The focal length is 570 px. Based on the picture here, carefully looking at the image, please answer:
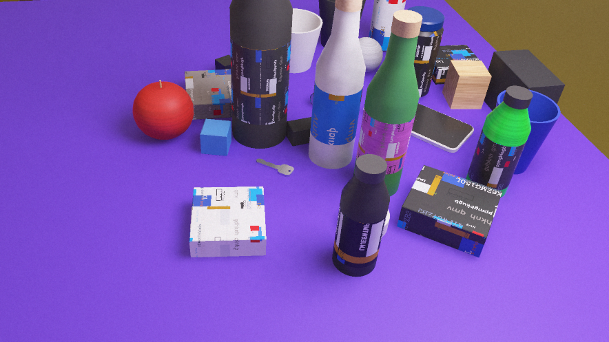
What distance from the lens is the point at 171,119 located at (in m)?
0.735

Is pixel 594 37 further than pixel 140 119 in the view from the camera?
Yes

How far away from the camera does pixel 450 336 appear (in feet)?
1.864

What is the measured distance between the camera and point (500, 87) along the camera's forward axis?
0.856m

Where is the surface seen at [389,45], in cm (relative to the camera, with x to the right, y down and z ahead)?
(9.1, -13.4, 60.7)

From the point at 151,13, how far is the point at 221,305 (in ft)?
2.234

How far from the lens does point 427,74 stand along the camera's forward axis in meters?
0.868

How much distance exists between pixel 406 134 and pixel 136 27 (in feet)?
1.938

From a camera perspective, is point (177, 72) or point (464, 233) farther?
point (177, 72)

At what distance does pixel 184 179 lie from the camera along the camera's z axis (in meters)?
0.721

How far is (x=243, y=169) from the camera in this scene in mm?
742

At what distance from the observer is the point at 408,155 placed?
0.788m

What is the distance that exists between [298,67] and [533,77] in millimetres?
357

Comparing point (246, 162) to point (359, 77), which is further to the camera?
point (246, 162)

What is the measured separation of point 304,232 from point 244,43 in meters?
0.236

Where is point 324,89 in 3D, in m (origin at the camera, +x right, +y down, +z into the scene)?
(0.023, -0.098, 0.683)

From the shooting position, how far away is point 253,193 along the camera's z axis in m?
0.669
